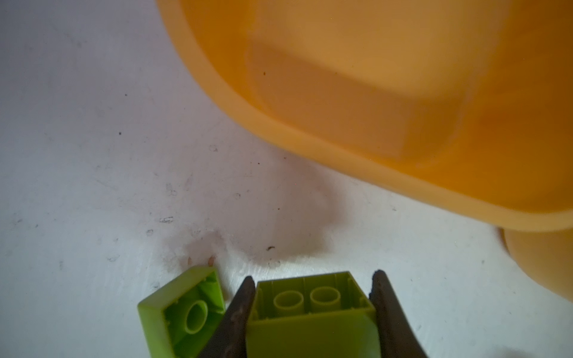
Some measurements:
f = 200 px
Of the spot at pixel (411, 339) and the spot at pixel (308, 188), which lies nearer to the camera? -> the spot at pixel (411, 339)
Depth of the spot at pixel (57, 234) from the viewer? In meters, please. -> 0.113 m
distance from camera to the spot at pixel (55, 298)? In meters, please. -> 0.115 m
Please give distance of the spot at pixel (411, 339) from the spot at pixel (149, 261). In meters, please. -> 0.131 m
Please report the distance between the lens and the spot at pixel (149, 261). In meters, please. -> 0.117 m
